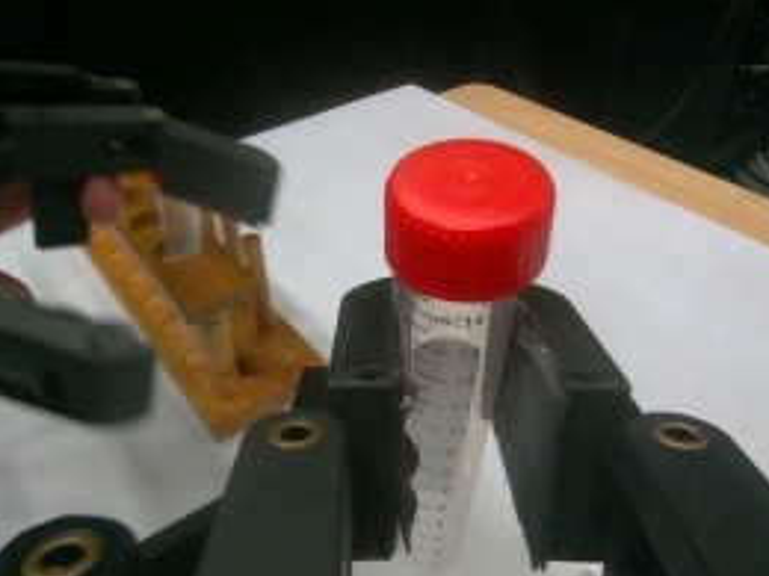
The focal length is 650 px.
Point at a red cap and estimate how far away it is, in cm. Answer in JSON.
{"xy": [471, 196], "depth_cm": 7.4}
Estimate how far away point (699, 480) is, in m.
0.060
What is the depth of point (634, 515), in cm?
6.9
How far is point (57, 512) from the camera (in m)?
0.286
